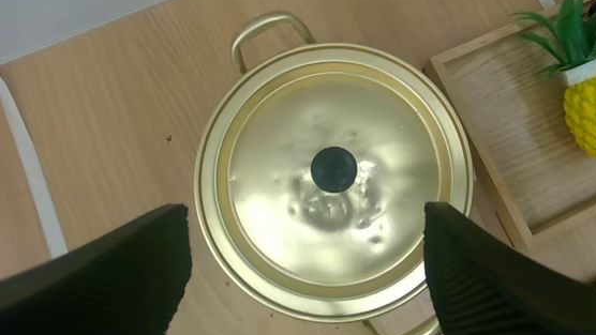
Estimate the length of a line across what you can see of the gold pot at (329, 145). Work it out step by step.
Real size ≈ 17.0 cm
Edges: (287, 314), (389, 55)
Size in pixels = √((389 − 287)² + (314 − 55)²) = 278 px
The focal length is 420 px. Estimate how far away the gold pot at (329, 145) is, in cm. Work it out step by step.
Distance from the camera = focal length × real size / size in pixels = 420 × 17.0 / 278 = 25.7 cm
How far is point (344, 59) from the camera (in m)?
0.272
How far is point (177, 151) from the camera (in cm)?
33.4
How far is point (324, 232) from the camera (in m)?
0.251
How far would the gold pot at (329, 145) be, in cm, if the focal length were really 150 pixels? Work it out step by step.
Distance from the camera = focal length × real size / size in pixels = 150 × 17.0 / 278 = 9.2 cm
